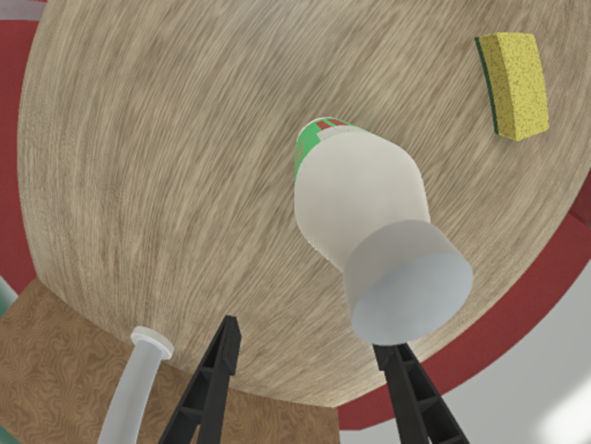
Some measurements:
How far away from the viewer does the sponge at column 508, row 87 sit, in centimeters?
12.3
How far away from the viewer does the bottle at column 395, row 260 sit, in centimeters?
4.0
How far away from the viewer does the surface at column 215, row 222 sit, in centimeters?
23.0
